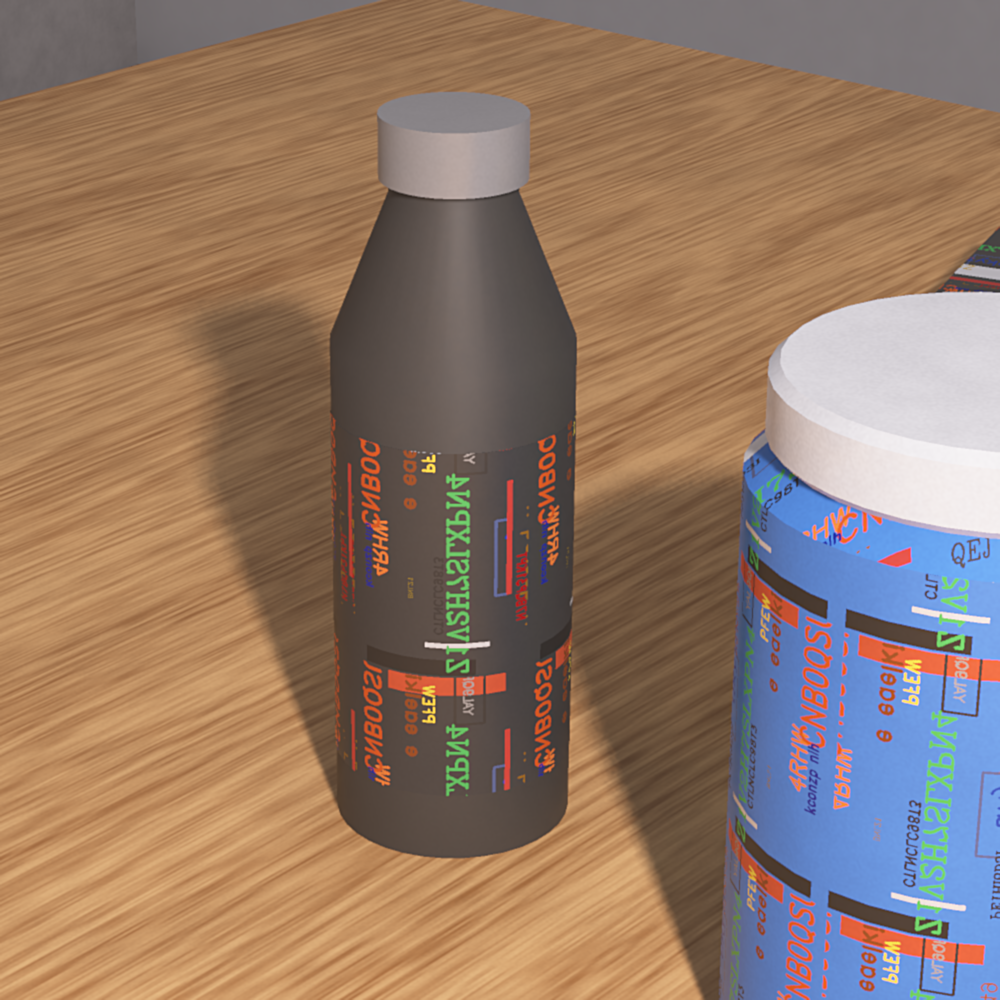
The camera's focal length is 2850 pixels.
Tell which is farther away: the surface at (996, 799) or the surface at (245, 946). surface at (245, 946)
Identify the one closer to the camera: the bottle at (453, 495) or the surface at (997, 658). surface at (997, 658)
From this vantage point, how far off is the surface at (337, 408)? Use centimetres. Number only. 57.2
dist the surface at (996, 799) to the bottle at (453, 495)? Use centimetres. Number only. 14.0
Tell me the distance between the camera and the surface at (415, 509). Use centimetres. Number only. 56.5
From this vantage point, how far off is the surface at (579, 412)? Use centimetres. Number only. 82.8
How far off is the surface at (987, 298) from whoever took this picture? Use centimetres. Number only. 51.8
